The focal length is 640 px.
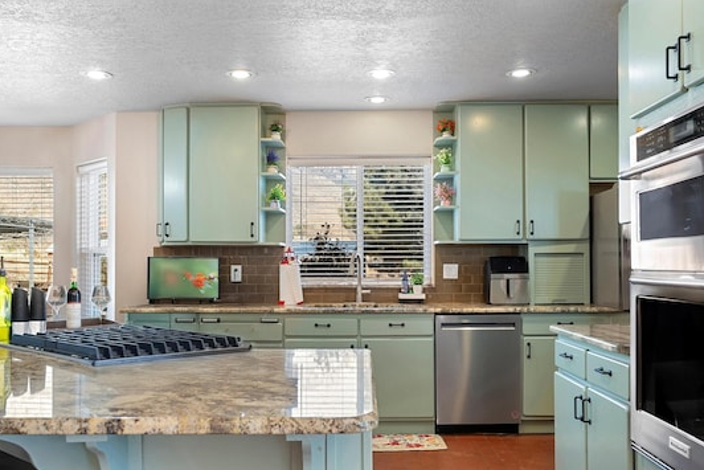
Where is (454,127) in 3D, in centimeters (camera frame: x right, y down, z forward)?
(79, -82, 493)

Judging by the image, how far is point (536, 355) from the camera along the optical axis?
4.45m

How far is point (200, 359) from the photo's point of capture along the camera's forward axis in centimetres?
208

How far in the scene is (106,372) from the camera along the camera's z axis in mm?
1833

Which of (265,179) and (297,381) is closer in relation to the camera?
(297,381)

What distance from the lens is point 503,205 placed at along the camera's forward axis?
470 cm

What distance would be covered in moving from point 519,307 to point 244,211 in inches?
84.1

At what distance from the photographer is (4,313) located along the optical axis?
246cm

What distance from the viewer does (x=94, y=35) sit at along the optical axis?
338cm

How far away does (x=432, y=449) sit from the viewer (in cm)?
409

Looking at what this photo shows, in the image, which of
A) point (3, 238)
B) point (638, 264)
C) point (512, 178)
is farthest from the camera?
point (3, 238)

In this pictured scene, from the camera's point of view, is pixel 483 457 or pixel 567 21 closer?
pixel 567 21

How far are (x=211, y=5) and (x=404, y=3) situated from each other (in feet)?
2.95

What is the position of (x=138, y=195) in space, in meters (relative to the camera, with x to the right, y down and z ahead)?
(-1.70, -0.31, 5.09)

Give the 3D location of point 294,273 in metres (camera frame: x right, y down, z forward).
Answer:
(-0.44, 0.29, 4.87)

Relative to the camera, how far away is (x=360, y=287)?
498cm

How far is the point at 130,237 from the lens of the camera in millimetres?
5082

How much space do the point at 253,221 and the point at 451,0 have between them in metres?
2.43

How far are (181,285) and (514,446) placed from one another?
267 centimetres

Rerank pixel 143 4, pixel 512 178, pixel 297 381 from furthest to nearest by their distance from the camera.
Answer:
pixel 512 178 > pixel 143 4 > pixel 297 381

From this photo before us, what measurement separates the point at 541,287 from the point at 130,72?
125 inches

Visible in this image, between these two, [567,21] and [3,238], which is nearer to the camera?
[567,21]

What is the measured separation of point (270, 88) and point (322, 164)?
0.98 metres
